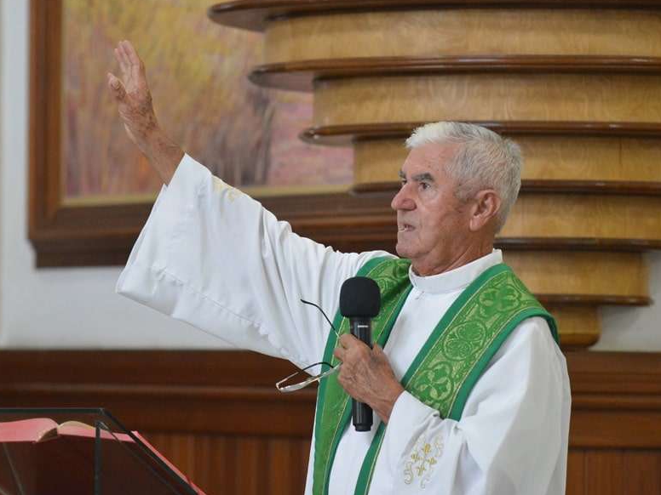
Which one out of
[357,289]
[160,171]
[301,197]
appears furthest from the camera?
[301,197]

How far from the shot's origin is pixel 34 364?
41.4 feet

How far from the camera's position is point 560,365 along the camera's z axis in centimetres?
616

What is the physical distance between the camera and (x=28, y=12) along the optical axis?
13.1 meters

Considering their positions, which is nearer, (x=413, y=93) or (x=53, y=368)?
(x=413, y=93)

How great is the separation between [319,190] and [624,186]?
281 centimetres

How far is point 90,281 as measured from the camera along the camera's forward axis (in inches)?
494

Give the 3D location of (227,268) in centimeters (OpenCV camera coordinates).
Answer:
(-24, 5, 718)

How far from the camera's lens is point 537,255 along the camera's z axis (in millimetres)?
9078

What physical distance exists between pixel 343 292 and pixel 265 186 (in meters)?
5.71

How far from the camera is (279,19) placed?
8.96 m

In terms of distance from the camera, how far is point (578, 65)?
8.38m

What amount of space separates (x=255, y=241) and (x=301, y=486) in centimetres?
379

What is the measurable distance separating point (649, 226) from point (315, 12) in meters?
1.16

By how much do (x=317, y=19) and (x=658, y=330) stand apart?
1.67 metres

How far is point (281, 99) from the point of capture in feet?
38.8

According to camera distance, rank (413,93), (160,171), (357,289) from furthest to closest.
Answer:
(413,93)
(160,171)
(357,289)

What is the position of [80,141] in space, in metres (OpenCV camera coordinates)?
(-1.03, -0.43, 12.93)

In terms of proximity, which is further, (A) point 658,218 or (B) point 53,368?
(B) point 53,368

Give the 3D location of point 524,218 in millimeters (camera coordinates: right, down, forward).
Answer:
(546, -83, 8891)

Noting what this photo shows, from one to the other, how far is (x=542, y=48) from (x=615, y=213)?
723 millimetres

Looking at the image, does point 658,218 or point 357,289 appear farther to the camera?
point 658,218

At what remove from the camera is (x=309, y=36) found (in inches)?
346
